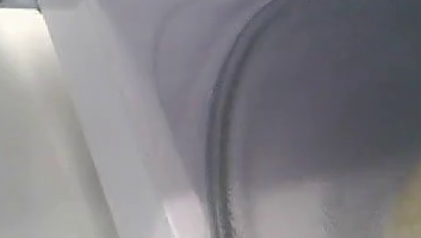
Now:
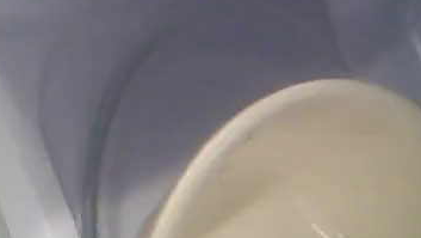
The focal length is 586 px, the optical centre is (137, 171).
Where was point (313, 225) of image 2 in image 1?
out of view
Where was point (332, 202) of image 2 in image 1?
out of view
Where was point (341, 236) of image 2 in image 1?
out of view
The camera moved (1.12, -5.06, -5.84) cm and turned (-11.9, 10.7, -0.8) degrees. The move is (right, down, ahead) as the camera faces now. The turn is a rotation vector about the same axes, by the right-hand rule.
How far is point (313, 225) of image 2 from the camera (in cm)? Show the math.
Same point in image 1: out of view, so can't triangulate
Depth by eye ≈ 17.3 cm
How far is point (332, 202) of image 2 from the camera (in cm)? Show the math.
Same point in image 1: out of view, so can't triangulate
Depth by eye ≈ 17.1 cm
